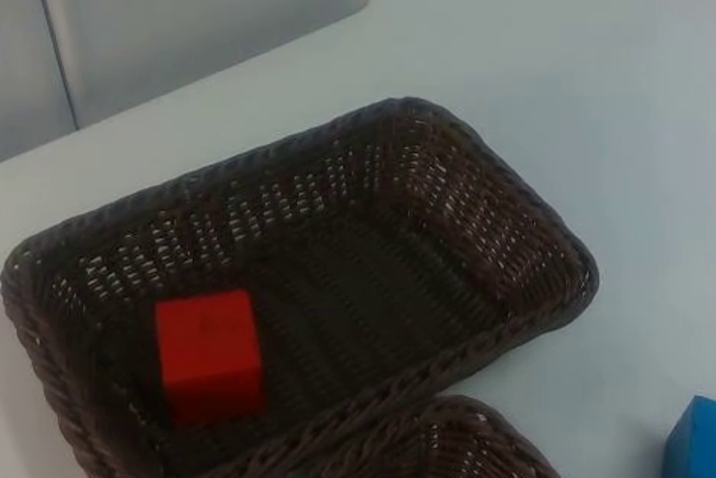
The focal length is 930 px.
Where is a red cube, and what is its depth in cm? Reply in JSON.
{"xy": [207, 333], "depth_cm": 47.7}
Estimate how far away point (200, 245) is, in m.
0.56
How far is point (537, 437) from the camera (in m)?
0.52
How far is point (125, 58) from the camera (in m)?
0.69
